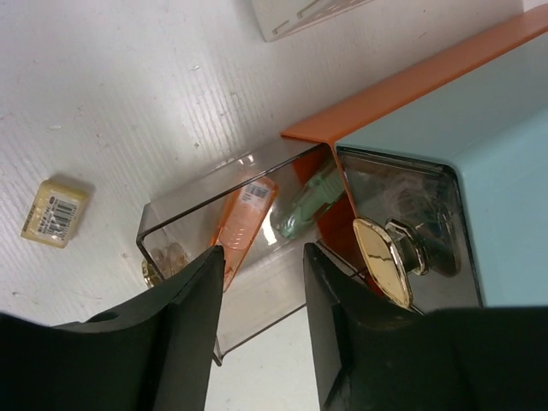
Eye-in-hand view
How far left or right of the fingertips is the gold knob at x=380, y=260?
1.8in right

